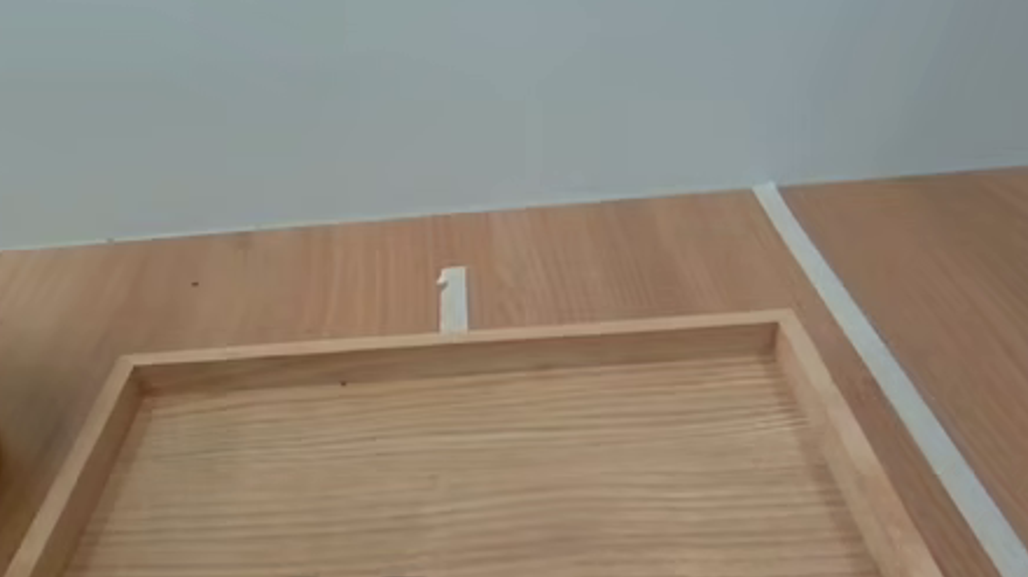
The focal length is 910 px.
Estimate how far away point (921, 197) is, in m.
0.450
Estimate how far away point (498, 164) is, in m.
0.465
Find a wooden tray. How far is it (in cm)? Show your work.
Pixel: (662, 536)
Opposite edges: (12, 561), (911, 518)
Apparent size = √((911 − 12)² + (561 − 518)²) = 900 px
Real size ≈ 25.9 cm
Distance = focal length × real size / apparent size = 910 × 25.9 / 900 = 26.2 cm
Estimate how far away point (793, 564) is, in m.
0.260
